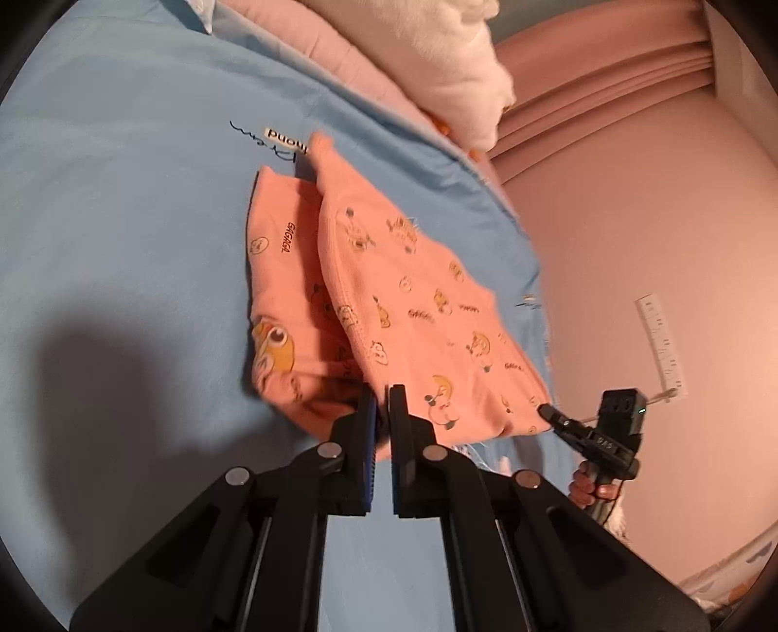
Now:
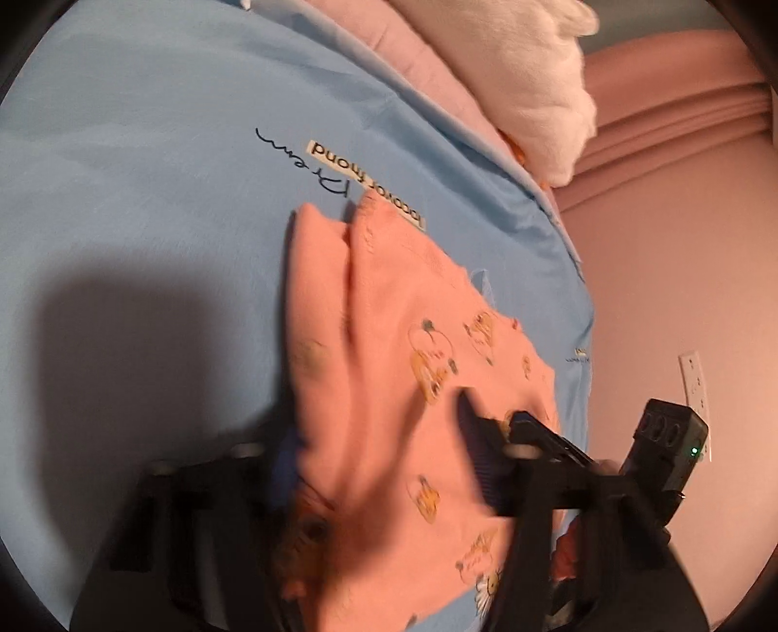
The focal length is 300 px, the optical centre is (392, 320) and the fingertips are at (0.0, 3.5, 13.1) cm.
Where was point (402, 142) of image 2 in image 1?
[337, 125]
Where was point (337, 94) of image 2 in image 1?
[284, 94]
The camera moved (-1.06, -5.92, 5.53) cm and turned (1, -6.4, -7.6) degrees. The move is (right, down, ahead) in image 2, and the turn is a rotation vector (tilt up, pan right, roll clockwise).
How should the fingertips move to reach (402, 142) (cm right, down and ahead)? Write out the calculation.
In image 1: (337, 125)
Lens distortion: too large to triangulate
Depth: about 21.5 cm
Right of the camera: about 0.9 cm
Down from the camera: about -14.7 cm
From the fingertips = (right, down, depth) - fingertips = (0.9, -14.7, 21.5) - (0.0, 3.5, 13.1) = (0.9, -18.2, 8.4) cm
Between the fingers? no
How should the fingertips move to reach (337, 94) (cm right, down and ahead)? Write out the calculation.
In image 1: (284, 94)
Lens distortion: too large to triangulate
Depth: about 16.8 cm
Right of the camera: about -3.9 cm
Down from the camera: about -16.3 cm
From the fingertips = (right, down, depth) - fingertips = (-3.9, -16.3, 16.8) - (0.0, 3.5, 13.1) = (-3.9, -19.8, 3.7) cm
Between the fingers? no
